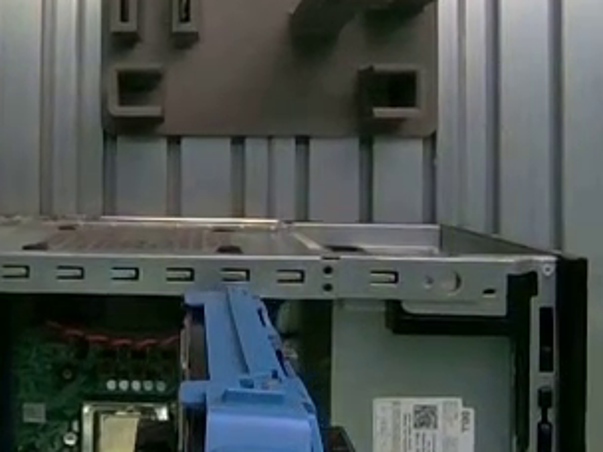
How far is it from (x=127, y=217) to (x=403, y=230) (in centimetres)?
16.8

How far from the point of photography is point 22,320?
458mm

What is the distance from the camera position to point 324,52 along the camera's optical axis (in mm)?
480

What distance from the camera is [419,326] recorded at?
33.4 cm

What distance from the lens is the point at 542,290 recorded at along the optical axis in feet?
1.114

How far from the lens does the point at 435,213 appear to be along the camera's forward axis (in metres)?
0.505

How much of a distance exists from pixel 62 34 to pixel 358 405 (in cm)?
28.3

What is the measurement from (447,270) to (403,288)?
2.0cm

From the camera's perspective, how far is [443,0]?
0.496 metres

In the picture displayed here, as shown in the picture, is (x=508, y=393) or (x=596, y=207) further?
(x=596, y=207)

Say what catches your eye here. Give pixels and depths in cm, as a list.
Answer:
- disk (246,413): 13.4 cm

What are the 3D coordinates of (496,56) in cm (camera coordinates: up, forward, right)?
(10.7, 50.3, 12.2)

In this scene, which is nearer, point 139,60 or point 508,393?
point 508,393

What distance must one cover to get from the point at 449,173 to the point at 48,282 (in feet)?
0.919

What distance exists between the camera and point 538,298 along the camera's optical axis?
34.0 centimetres

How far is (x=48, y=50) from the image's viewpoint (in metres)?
0.463

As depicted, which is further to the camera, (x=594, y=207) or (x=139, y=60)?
(x=594, y=207)

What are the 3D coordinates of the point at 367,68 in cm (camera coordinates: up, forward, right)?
(9.2, 45.6, 3.8)
